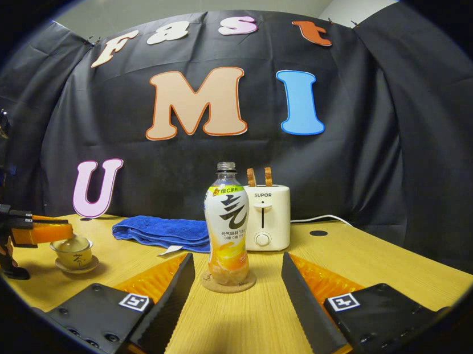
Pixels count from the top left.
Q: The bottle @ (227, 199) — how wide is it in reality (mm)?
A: 52 millimeters
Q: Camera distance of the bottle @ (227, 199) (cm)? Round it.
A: 22 centimeters
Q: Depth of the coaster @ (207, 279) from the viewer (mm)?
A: 254 millimeters
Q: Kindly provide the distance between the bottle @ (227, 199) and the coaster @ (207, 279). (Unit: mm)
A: 165 millimeters
